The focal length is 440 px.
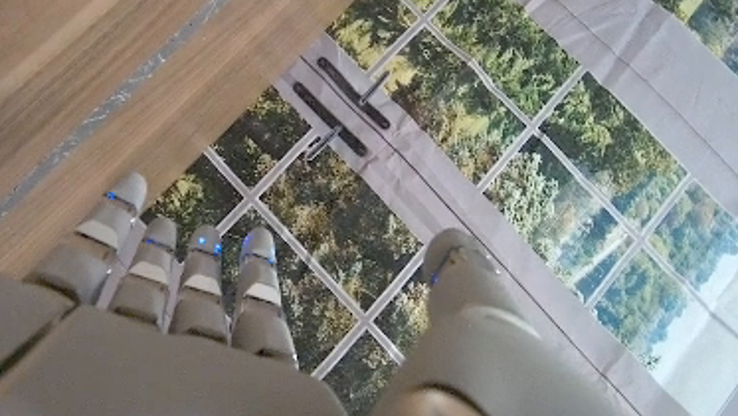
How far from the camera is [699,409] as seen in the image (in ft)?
2.14

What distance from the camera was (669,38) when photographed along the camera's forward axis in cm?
74.3

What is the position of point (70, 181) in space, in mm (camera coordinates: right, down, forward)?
(-215, -19, 280)

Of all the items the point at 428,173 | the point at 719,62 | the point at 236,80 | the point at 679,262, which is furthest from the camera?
the point at 719,62

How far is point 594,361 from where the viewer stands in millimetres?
624

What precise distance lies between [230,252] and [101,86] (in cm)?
30.1

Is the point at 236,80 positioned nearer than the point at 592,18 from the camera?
Yes

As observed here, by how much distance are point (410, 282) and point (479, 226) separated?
11.4 centimetres

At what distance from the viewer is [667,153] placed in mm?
705

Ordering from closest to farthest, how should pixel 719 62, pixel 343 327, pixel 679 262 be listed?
pixel 343 327
pixel 679 262
pixel 719 62

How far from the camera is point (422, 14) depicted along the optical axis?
64.4cm

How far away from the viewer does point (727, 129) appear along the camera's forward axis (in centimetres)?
73.7

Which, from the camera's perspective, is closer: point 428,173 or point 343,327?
point 343,327

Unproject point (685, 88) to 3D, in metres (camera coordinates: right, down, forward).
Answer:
(0.423, -0.150, 0.732)

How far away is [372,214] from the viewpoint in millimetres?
568

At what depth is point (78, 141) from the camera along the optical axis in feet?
0.83

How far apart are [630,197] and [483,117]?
21.9cm

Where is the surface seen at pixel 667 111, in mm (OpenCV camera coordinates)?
(395, -118, 717)

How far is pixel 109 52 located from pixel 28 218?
0.444ft

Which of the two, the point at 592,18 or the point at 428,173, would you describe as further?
the point at 592,18

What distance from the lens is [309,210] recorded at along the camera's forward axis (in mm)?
548

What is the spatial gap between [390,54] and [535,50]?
0.673 ft

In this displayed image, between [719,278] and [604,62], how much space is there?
0.30 meters
